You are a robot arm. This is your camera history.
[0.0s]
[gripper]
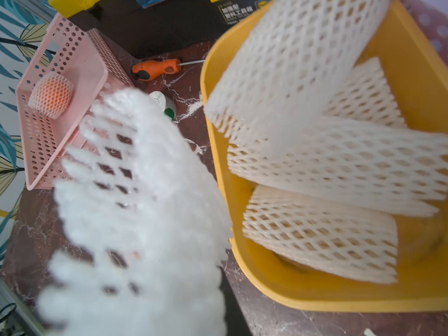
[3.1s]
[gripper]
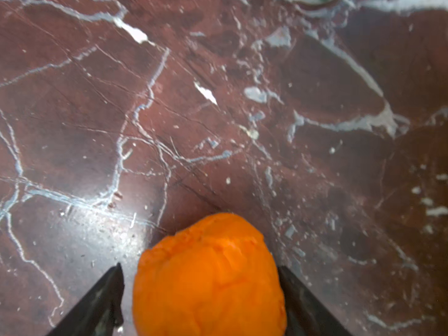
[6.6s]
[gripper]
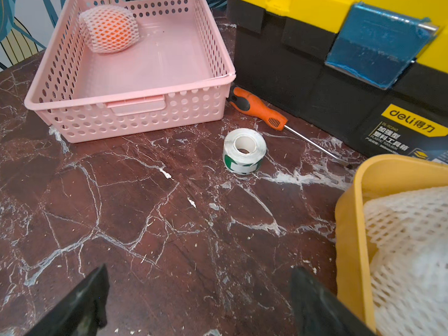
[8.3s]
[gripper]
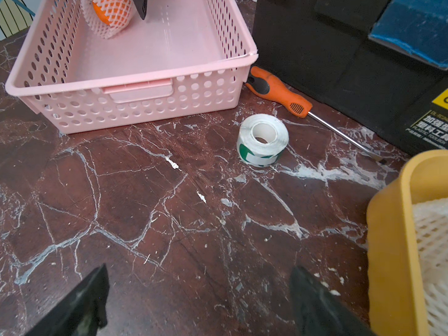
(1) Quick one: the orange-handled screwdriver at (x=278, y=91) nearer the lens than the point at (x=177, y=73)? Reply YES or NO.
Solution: NO.
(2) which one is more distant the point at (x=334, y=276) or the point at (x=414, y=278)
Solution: The point at (x=334, y=276).
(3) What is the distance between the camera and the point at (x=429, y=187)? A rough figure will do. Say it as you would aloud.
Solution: Twenty-three centimetres.
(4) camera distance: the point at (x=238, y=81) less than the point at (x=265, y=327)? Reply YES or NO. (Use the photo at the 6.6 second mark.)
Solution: NO.
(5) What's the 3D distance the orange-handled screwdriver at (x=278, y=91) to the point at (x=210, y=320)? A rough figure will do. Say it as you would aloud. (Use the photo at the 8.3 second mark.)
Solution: Twenty-five centimetres.
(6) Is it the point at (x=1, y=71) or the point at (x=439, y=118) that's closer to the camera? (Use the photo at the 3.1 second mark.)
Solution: The point at (x=1, y=71).
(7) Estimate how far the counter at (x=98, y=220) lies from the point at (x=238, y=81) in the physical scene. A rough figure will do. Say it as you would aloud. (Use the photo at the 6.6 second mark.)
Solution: Twenty-nine centimetres.
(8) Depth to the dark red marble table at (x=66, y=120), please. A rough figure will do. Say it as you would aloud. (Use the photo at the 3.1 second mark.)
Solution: Eleven centimetres.
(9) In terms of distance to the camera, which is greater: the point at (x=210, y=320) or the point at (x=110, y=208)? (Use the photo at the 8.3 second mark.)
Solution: The point at (x=110, y=208).
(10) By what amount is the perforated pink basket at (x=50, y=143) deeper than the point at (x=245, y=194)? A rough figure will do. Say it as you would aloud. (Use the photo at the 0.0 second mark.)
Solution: Twenty-two centimetres.
